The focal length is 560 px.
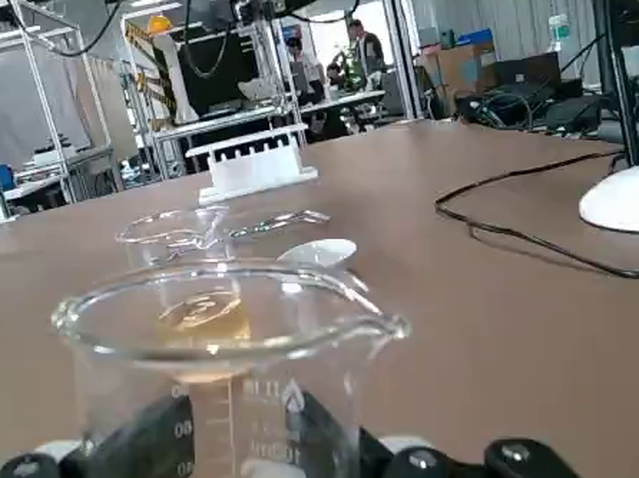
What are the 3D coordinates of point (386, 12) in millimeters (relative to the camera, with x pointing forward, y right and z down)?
(1441, 175, -600)

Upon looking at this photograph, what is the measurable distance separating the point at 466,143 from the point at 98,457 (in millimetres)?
943

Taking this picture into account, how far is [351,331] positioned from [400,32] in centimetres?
144.0

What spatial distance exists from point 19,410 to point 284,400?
0.321 meters

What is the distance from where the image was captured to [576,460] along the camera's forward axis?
0.237 m

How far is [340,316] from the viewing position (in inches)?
7.49

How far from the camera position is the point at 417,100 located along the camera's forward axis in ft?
4.927

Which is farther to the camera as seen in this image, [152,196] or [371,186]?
[152,196]

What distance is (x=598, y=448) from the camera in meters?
0.240

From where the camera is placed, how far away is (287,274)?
7.74 inches

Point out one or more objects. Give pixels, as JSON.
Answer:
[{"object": "beaker", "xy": [232, 344]}]

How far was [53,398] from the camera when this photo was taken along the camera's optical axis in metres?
0.375

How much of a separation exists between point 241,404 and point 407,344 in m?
0.241

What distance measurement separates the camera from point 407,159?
97.2cm

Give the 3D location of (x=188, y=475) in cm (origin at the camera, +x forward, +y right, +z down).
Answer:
(12.5, -2.9, 5.3)

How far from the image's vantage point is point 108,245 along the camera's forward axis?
830 millimetres

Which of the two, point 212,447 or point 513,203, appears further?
point 513,203

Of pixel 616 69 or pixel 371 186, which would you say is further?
pixel 371 186
